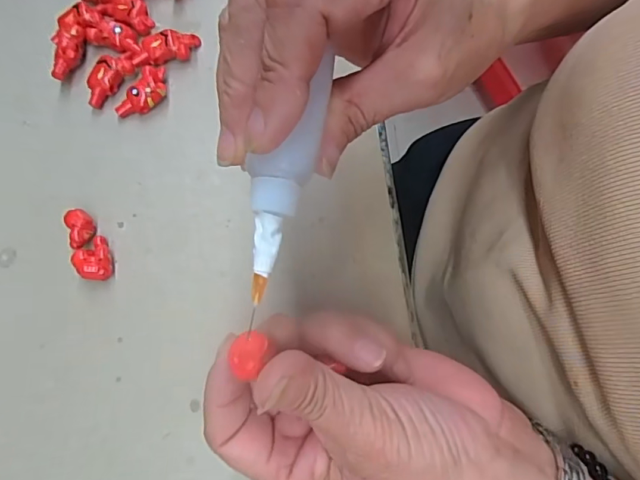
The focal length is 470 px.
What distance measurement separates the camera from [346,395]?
17.4 centimetres

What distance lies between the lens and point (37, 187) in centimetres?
28.0

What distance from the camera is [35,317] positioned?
0.259 meters

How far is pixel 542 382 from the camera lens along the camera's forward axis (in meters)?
0.257

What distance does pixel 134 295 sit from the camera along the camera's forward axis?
258 mm

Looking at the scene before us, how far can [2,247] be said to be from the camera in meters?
0.270

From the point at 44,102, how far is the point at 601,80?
1.031ft

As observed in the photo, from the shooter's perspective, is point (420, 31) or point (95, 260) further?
point (95, 260)

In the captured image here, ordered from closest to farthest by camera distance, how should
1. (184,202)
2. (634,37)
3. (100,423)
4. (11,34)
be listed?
(634,37), (100,423), (184,202), (11,34)

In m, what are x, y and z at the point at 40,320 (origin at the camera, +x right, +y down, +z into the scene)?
(-0.149, 0.043, 0.258)

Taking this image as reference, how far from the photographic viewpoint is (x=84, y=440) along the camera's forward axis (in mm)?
239

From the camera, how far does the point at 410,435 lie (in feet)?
0.562

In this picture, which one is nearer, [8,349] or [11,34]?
[8,349]

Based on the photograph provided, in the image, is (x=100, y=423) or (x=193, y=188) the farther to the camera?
(x=193, y=188)

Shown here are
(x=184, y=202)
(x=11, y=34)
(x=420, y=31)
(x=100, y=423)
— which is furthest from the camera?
(x=11, y=34)

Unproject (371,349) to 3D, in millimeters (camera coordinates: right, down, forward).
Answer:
(22, 45, 194)

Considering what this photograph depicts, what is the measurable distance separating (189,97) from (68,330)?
152mm

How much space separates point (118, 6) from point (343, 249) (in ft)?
0.688

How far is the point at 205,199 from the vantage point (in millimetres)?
273

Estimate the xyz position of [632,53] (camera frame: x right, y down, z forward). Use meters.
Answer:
(0.144, -0.086, 0.210)

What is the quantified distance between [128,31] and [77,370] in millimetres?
205

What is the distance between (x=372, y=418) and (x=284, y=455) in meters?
0.041

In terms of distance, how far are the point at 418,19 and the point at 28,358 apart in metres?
0.248
